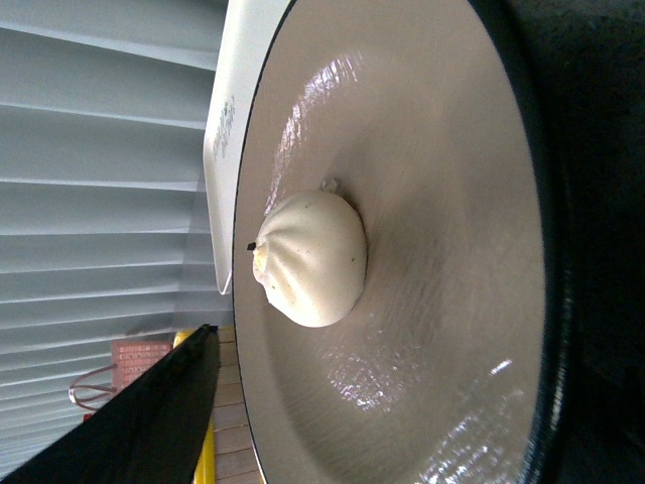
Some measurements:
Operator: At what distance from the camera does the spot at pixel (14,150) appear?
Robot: Estimated at 61cm.
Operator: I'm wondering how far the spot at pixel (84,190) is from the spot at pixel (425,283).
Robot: It's about 77cm.
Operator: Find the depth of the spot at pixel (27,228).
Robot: Estimated at 73cm.
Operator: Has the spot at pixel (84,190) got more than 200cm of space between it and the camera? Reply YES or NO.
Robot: NO
